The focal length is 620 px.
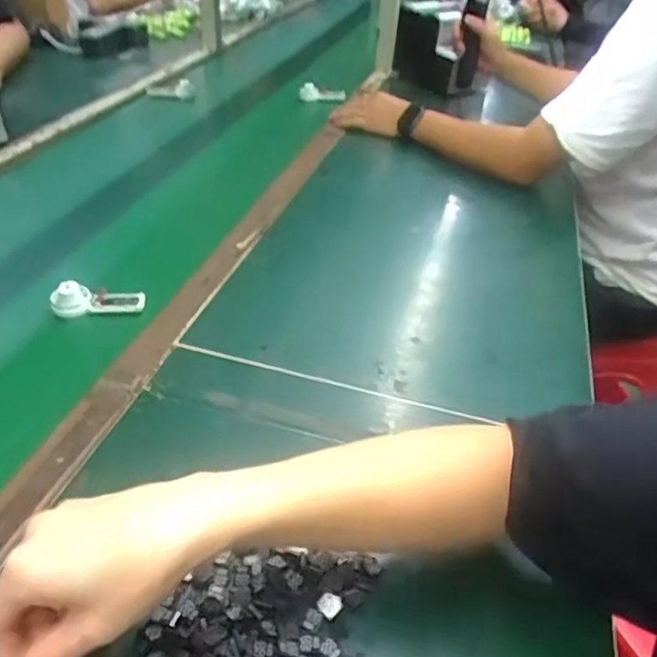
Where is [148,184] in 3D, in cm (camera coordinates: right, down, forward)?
(-34.0, -27.2, 116.5)

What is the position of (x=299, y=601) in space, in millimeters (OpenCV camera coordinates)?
(-18, 175, 398)

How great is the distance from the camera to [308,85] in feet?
3.762

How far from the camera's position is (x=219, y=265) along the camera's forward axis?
27.60 inches

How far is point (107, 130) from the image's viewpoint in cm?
111.9

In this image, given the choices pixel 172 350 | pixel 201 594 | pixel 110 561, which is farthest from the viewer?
pixel 172 350

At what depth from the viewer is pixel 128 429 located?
51.9 centimetres

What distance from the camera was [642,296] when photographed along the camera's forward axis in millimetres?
1023

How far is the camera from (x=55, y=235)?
1.032 m

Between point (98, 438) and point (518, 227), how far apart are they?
589 mm

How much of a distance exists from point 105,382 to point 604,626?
428mm

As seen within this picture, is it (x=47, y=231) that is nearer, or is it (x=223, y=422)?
(x=223, y=422)

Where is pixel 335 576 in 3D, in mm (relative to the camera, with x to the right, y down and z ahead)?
(5, 167, 415)

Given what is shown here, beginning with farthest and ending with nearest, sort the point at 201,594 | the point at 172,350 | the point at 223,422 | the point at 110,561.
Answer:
the point at 172,350, the point at 223,422, the point at 201,594, the point at 110,561

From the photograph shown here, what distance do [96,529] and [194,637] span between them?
0.104 metres

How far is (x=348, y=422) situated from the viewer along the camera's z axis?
21.38 inches

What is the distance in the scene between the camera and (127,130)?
3.722ft

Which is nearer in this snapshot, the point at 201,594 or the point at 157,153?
the point at 201,594

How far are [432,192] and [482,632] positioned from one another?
2.078ft

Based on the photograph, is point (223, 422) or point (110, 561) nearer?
point (110, 561)

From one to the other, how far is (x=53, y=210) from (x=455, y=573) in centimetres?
88.7

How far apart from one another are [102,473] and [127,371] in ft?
0.361

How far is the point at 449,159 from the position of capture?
1.038 m
